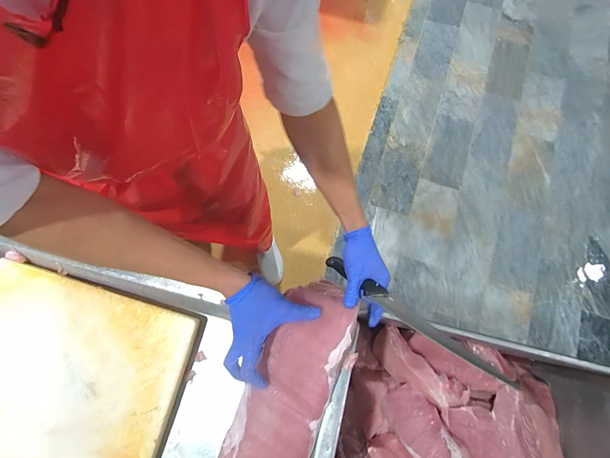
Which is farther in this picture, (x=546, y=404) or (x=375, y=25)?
(x=375, y=25)

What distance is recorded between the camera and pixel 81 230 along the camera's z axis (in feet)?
1.027

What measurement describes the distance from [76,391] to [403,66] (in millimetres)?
1935

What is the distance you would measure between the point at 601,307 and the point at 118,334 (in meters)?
1.951

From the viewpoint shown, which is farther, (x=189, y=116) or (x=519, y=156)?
(x=519, y=156)

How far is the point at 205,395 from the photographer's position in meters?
0.490

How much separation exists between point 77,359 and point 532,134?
207.1cm

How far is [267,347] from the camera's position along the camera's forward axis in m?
0.450

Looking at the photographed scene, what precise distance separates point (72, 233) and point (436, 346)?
0.866 m

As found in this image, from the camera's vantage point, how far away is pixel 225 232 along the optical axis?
0.822 meters

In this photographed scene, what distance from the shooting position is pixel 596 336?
1.385 metres

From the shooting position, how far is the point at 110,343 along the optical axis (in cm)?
48.7

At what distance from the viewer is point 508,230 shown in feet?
4.802

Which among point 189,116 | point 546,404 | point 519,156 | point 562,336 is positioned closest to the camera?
point 189,116

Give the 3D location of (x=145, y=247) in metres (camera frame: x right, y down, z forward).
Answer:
(-0.184, 0.021, 0.346)

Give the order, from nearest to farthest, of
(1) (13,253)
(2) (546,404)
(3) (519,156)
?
(1) (13,253) < (2) (546,404) < (3) (519,156)

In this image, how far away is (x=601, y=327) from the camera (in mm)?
1394

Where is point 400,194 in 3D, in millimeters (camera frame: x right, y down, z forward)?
(474, -172, 1495)

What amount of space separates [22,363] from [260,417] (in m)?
0.408

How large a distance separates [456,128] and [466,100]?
17.4 centimetres

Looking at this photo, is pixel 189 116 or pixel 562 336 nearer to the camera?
pixel 189 116

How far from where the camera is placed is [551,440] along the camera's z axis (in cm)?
78.2

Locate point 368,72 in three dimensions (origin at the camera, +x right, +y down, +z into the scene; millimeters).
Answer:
(361, -889, 1708)
